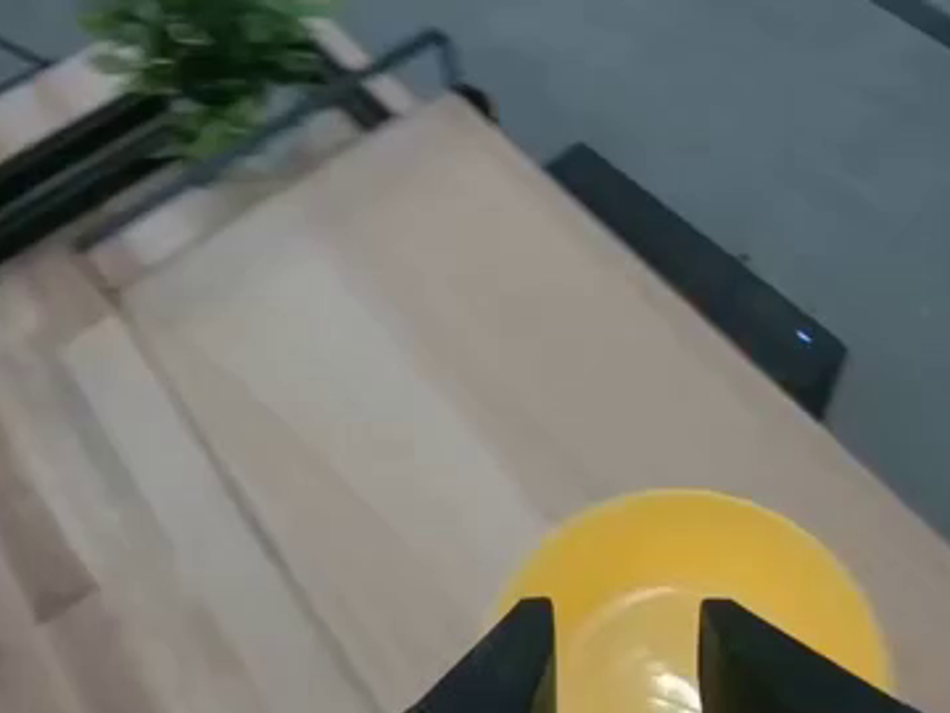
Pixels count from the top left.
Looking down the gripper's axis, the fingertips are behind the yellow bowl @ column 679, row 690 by 145 millimeters.
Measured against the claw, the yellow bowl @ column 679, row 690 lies right.
